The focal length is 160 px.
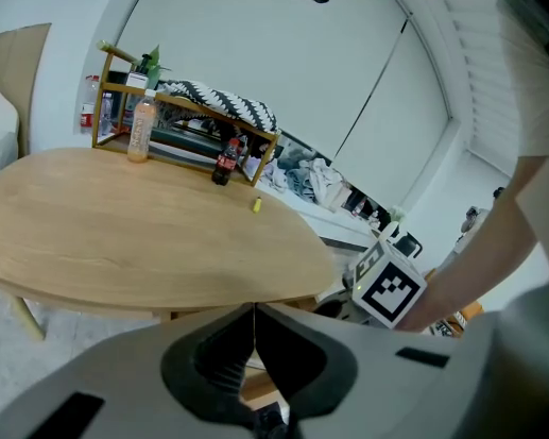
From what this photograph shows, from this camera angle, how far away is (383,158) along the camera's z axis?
1.583 metres

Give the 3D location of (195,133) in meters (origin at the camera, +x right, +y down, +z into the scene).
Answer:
(-0.746, -0.854, 1.353)

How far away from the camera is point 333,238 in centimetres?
173.8

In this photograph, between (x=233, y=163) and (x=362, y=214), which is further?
(x=362, y=214)

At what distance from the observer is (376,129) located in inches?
52.05

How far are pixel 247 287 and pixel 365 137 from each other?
1669 millimetres

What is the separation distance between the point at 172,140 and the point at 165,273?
1086 mm

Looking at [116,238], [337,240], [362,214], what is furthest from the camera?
[362,214]

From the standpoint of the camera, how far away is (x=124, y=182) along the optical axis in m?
0.291

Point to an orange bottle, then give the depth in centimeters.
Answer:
[138, 129], 33.4 centimeters

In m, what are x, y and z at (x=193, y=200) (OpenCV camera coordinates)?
(-0.208, -0.052, 0.384)

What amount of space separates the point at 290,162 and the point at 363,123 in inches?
29.76

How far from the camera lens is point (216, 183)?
534 mm

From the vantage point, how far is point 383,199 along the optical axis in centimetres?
202.9

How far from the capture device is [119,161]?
0.347 meters

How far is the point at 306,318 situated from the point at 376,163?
77.55 inches

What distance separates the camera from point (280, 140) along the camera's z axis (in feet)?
4.294

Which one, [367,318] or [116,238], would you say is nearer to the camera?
[367,318]
